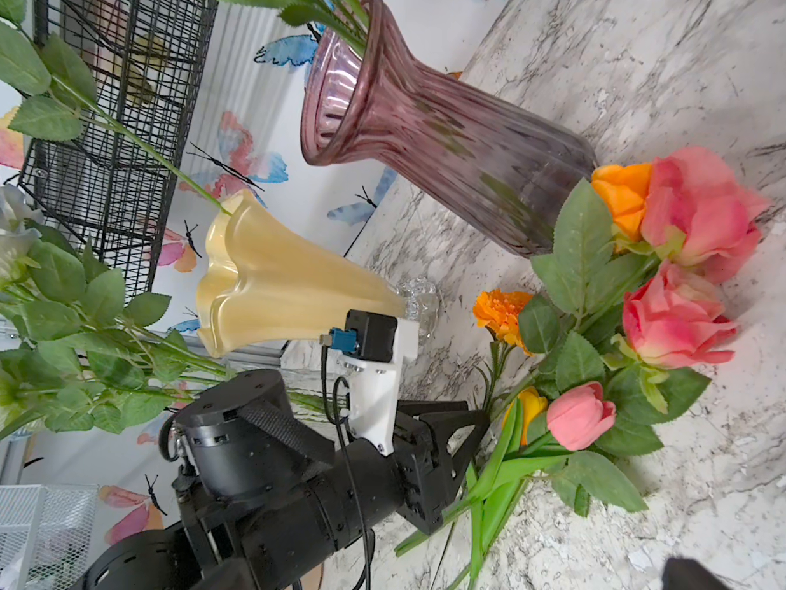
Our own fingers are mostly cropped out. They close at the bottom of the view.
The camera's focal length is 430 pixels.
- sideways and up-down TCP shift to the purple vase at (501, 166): 3.5cm right, 5.9cm up
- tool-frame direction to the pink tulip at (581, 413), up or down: Down
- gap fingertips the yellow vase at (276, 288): 32.4cm
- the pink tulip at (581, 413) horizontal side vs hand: Right
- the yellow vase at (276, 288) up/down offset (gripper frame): 3.5cm down
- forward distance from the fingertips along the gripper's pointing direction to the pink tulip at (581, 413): 16.7cm
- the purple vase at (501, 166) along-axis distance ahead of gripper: 25.7cm
